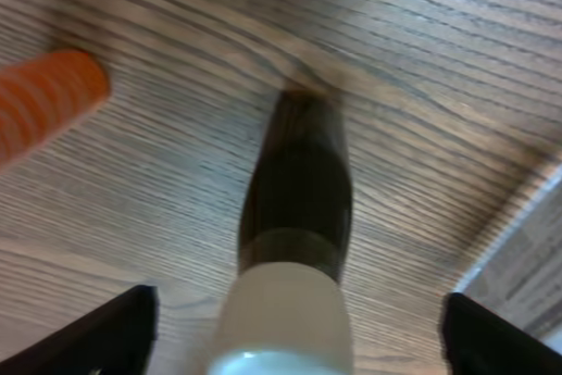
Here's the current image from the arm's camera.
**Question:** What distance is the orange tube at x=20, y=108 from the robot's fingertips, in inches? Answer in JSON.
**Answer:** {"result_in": 4.1}

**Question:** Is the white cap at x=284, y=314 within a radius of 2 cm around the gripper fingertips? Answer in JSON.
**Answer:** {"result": false}

